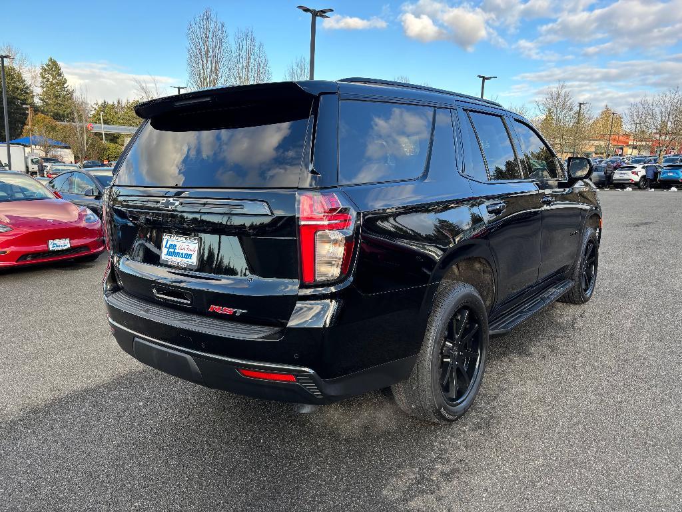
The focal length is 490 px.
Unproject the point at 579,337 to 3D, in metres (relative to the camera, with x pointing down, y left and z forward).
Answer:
(0.71, -2.10, 4.35)

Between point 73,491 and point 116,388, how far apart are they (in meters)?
1.09

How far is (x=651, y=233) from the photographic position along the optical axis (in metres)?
10.6

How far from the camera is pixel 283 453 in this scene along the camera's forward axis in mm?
2631

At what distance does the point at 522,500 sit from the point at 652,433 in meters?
1.08

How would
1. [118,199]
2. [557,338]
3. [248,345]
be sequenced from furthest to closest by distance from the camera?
[557,338]
[118,199]
[248,345]

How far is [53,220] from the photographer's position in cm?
667

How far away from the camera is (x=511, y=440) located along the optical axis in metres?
2.75

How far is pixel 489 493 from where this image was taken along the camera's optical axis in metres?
2.31

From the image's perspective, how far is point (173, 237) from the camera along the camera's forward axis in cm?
248

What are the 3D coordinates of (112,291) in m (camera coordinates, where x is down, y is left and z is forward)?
(0.21, 1.34, 2.90)

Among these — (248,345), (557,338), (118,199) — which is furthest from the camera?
(557,338)

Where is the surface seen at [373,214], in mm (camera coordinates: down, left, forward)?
(-189, -147, 2246)

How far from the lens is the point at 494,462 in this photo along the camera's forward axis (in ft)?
8.38

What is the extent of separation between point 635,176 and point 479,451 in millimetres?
29693

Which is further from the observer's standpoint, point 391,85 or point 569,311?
point 569,311

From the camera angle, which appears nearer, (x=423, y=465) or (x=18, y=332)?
(x=423, y=465)

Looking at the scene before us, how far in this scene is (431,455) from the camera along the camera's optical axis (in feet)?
8.59

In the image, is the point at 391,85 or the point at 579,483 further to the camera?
the point at 391,85

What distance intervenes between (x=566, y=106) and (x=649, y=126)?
23.9 metres

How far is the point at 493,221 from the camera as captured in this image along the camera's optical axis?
3.12m

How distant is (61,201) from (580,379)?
282 inches

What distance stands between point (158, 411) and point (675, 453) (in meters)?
2.92
